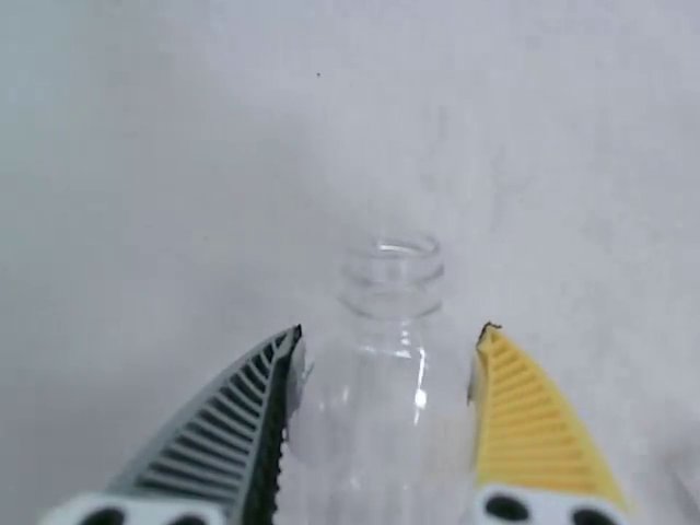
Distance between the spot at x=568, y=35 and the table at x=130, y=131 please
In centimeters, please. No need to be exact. 14
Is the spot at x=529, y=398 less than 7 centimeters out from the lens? no
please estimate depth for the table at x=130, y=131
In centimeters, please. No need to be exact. 17
